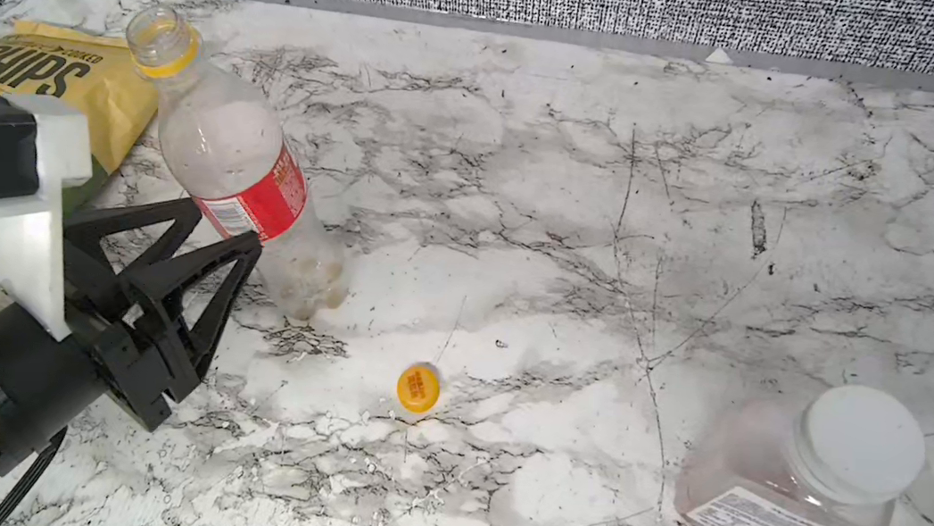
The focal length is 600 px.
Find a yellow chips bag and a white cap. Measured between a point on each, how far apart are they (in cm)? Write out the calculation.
Yellow chips bag: pixel (53, 61), depth: about 53.7 cm
White cap: pixel (856, 455), depth: about 22.4 cm
Offset in the image plane: about 54.9 cm
Depth offset = 53.7 - 22.4 = 31.3 cm
Distance = sqrt(offset in the image plane^2 + depth offset^2) = sqrt(54.9^2 + 31.3^2) = 63.2 cm
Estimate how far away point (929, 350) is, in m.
0.386
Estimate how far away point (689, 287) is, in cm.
42.8
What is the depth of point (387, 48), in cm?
57.3
